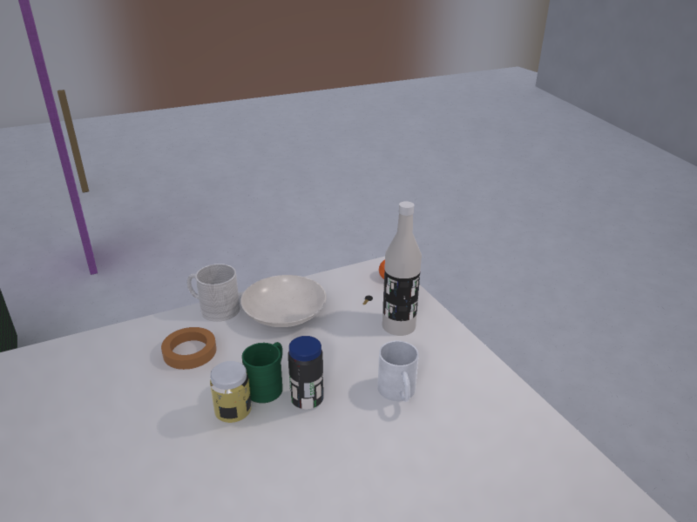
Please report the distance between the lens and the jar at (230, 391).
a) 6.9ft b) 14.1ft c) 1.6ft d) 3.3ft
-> d) 3.3ft
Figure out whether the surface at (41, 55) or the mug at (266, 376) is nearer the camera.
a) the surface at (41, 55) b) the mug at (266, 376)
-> b) the mug at (266, 376)
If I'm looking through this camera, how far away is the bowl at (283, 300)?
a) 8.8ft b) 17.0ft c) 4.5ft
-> c) 4.5ft
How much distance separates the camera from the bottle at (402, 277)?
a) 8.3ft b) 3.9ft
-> b) 3.9ft
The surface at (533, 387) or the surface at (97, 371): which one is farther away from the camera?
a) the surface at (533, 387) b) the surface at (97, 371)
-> a) the surface at (533, 387)
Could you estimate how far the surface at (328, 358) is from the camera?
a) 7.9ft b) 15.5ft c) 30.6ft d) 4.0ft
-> d) 4.0ft
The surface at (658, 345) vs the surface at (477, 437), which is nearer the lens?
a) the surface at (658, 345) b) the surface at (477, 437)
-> b) the surface at (477, 437)
